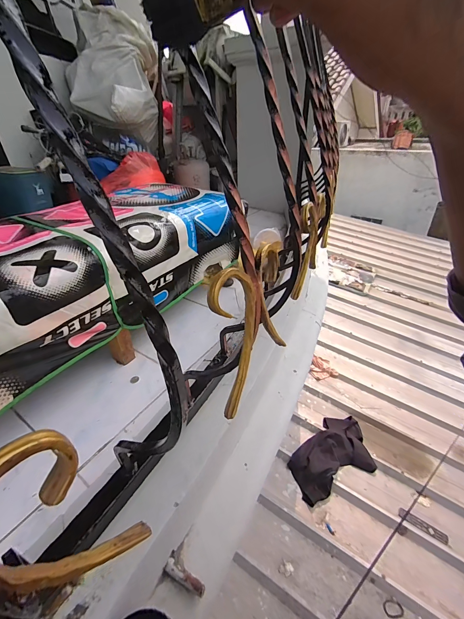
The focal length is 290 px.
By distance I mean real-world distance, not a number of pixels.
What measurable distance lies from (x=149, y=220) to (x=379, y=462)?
5.684ft

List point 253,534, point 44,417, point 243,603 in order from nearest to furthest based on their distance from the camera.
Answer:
point 44,417
point 243,603
point 253,534

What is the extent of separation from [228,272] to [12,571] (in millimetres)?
220

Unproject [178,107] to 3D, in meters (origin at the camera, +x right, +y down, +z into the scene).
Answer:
(-0.389, -1.475, 2.080)

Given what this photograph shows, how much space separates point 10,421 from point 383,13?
2.799 feet

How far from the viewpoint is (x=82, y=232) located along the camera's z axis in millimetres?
658

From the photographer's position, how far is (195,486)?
1.700 ft

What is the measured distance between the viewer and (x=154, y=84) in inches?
81.70

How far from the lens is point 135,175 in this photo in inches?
59.48

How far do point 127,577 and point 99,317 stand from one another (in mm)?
474

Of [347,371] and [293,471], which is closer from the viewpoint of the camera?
[293,471]

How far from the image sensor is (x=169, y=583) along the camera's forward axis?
1.423ft

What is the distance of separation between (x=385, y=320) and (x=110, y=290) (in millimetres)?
2574

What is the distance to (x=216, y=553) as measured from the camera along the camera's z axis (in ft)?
1.662

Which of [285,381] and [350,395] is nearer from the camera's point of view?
[285,381]

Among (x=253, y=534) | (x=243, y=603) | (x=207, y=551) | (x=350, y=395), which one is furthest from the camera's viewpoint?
(x=350, y=395)

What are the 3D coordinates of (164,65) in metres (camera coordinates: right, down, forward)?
(-0.451, -1.635, 1.910)

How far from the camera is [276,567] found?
1212 mm

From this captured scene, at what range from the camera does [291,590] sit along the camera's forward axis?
1164mm

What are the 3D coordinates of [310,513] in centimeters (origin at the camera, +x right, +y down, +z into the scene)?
(38.1, 98.7, 138.4)

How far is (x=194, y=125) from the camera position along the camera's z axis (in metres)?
2.175

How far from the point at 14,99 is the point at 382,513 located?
2755mm

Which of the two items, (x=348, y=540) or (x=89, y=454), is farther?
(x=348, y=540)
